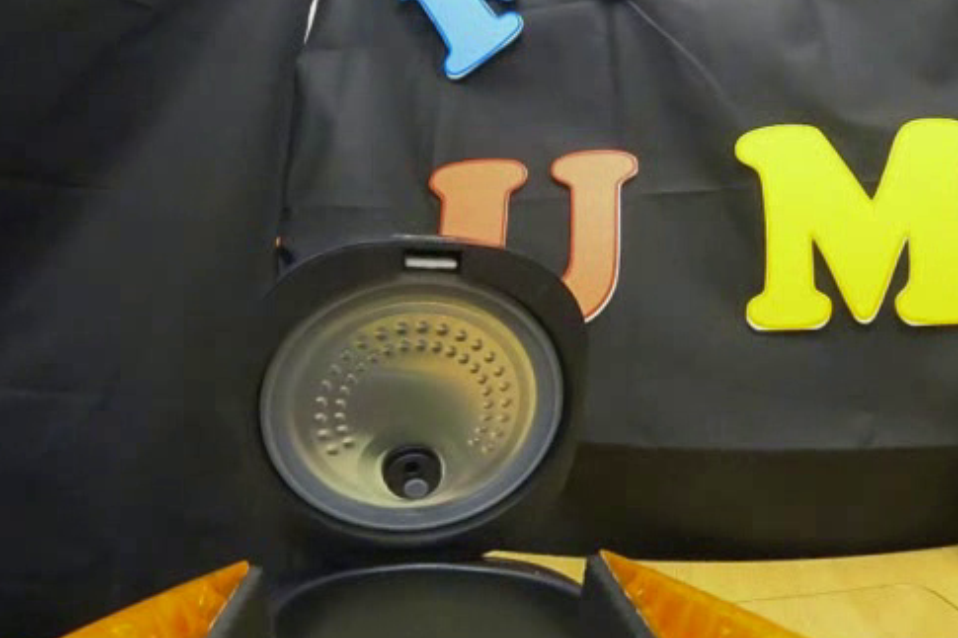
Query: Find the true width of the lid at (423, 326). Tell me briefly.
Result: The physical width of the lid at (423, 326) comes out to 193 millimeters.
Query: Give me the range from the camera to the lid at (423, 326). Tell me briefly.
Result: Measured from the camera, the lid at (423, 326) is 357 millimeters away.
